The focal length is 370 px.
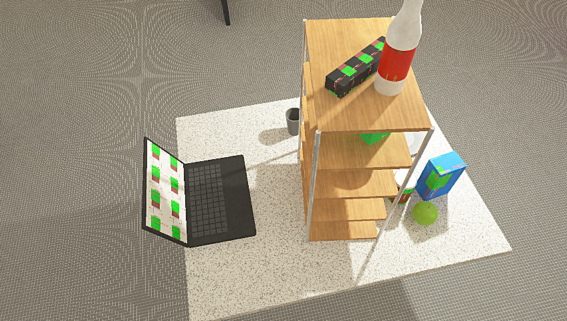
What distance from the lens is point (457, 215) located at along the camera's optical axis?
47.52 inches

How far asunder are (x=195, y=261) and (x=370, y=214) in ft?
1.77

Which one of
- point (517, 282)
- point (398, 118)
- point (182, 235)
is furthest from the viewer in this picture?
point (517, 282)

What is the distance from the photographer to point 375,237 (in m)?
1.16

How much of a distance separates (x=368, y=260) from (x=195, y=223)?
1.814ft

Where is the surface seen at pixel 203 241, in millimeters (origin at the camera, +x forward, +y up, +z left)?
(1150, -252, 248)

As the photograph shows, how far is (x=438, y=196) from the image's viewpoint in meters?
1.24

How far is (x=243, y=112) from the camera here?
147.2cm

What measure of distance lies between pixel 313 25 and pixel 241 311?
79.2 cm

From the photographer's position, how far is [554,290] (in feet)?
5.80

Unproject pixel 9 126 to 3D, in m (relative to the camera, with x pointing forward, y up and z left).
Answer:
(2.394, 0.223, 1.774)

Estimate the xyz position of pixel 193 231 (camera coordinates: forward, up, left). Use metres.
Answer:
(1.168, -0.225, 0.284)

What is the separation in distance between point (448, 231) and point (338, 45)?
705 millimetres

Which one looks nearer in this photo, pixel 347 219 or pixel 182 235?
pixel 347 219

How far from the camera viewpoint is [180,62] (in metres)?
2.73

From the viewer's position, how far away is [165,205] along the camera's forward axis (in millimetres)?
1115

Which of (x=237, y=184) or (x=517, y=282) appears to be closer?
(x=237, y=184)

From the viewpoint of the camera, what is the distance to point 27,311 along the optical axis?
5.702 ft

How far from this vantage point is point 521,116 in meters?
2.40

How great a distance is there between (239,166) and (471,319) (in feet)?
4.26

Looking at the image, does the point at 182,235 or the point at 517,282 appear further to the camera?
the point at 517,282

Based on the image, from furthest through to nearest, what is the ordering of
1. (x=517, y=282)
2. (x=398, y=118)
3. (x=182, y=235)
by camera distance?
(x=517, y=282) → (x=182, y=235) → (x=398, y=118)

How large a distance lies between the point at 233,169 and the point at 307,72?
0.47 m
